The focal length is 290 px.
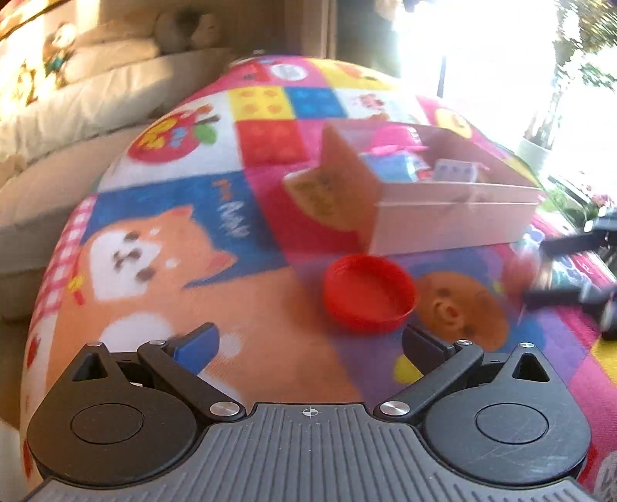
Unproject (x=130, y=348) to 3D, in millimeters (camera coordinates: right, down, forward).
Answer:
(-110, 57, 146)

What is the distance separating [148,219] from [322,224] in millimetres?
175

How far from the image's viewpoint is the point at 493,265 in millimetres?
225

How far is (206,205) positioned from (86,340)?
0.594ft

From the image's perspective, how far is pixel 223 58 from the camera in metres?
0.904

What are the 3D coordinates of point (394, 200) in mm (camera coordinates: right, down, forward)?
(60, -39, 196)

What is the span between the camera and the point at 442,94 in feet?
7.321

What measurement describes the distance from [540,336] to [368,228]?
165 millimetres

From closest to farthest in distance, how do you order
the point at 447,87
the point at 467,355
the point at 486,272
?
the point at 467,355 < the point at 486,272 < the point at 447,87

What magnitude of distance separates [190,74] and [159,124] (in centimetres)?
74.8

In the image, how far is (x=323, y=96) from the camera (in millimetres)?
452

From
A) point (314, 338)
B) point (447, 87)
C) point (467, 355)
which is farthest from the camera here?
point (447, 87)

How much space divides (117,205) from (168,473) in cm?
31.8

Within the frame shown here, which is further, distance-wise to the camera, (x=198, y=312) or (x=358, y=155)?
(x=358, y=155)

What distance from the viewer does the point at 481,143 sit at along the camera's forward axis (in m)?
0.536

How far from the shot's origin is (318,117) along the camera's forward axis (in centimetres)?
42.3

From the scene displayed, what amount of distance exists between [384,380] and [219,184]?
10.72 inches

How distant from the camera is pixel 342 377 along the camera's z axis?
5.80 inches

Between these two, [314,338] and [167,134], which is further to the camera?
[167,134]

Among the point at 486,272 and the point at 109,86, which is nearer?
the point at 486,272

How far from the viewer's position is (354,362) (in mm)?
155

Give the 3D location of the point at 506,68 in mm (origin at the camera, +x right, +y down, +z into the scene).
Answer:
(1586, -1500, 1540)

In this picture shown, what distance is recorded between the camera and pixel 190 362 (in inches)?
3.91
